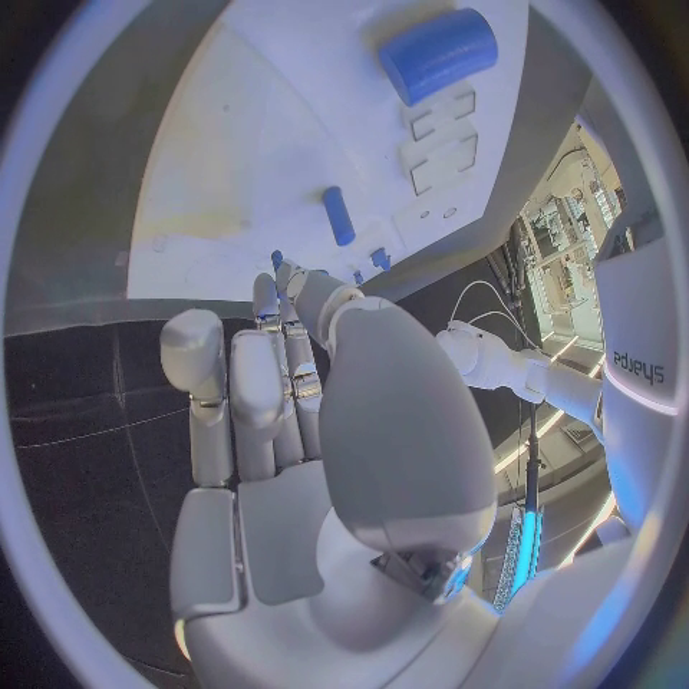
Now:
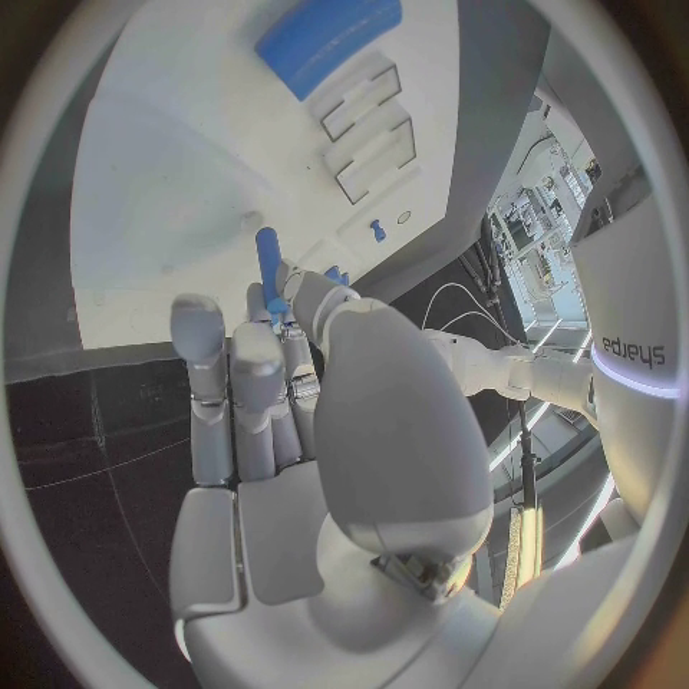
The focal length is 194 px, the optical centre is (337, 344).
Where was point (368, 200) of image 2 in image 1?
[427, 193]
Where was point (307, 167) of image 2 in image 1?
[387, 156]
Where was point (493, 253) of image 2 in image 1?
[518, 257]
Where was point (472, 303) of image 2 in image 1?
[498, 303]
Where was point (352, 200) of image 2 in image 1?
[417, 192]
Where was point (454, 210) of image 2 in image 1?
[490, 212]
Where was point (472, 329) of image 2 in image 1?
[496, 328]
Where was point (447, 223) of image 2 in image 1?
[482, 223]
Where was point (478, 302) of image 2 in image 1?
[503, 302]
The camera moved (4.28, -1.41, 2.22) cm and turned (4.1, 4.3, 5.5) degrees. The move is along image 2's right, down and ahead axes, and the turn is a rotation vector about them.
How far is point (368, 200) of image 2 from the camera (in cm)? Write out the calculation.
In image 1: (427, 193)
Lens distortion: too large to triangulate
Depth by eye: about 18.3 cm
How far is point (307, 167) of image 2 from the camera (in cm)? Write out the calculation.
In image 1: (387, 156)
Lens distortion: too large to triangulate
Depth by eye: about 12.5 cm
